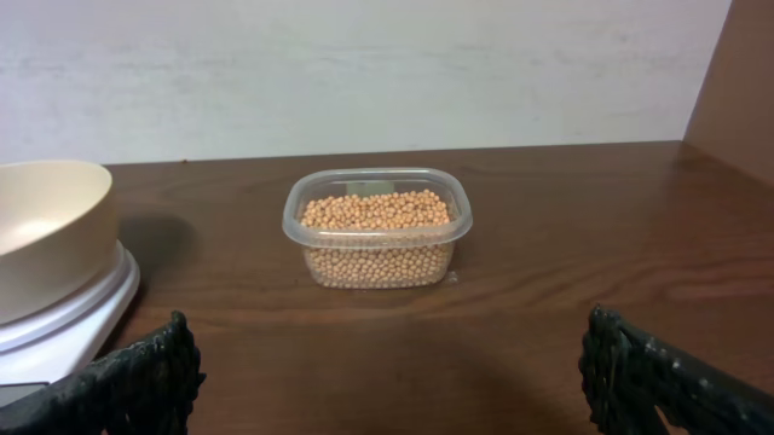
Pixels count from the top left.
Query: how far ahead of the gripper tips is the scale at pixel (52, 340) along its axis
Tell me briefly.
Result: That'd be 5.6 inches.
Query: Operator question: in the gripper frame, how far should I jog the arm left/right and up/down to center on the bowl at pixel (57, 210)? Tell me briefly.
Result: It's 11.7 inches left and 2.8 inches down.
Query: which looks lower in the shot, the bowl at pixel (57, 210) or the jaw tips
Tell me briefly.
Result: In the shot, the jaw tips appear lower than the bowl at pixel (57, 210).
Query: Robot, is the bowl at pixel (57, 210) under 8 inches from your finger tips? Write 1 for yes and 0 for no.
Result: 0
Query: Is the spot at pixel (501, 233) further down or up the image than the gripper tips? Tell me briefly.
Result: In the image, the spot at pixel (501, 233) appears further up.
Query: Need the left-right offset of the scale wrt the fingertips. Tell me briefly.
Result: Something like 9.3 inches left.
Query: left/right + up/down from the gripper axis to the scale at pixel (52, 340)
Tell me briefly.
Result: It's 9.3 inches left and 4.9 inches down.
